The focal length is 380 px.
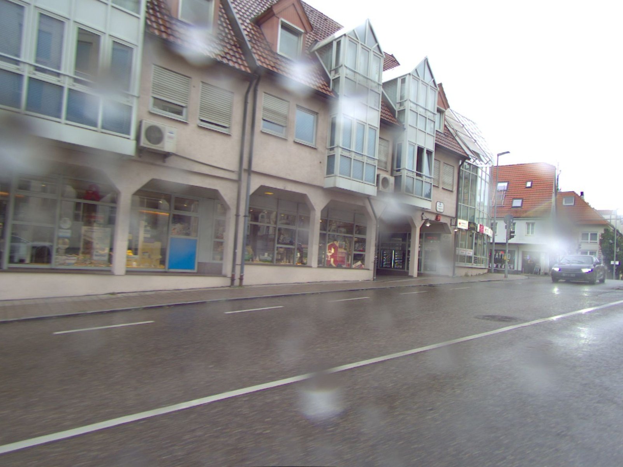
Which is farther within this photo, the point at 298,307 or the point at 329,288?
the point at 298,307

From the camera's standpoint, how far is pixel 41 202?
1413cm

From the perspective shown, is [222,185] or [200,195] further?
[200,195]

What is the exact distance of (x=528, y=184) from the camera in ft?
144

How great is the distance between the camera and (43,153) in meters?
8.58

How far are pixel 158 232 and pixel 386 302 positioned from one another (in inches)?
416

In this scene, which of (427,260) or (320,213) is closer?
(320,213)

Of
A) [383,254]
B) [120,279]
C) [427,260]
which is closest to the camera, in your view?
[120,279]

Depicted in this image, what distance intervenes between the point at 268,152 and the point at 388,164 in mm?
6437

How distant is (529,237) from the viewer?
4080 centimetres

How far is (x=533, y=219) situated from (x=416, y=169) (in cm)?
2846

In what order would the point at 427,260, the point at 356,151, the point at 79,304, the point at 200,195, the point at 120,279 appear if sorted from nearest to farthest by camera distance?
the point at 79,304 < the point at 120,279 < the point at 200,195 < the point at 356,151 < the point at 427,260

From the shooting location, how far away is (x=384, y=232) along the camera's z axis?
94.8ft

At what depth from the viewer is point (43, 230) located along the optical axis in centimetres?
1268

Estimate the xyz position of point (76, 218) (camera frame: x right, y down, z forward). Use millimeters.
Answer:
(-9249, -577, 14735)

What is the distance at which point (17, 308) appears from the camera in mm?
8228

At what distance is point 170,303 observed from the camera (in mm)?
8548

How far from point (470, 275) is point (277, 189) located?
11545 millimetres

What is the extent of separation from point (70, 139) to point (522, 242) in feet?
138

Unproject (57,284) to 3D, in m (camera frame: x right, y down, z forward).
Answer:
(-6.02, 1.16, 8.81)

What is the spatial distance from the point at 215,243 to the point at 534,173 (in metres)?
40.8

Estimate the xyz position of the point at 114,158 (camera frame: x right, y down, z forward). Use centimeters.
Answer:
(-503, -184, 960)

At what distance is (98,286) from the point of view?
9391 mm
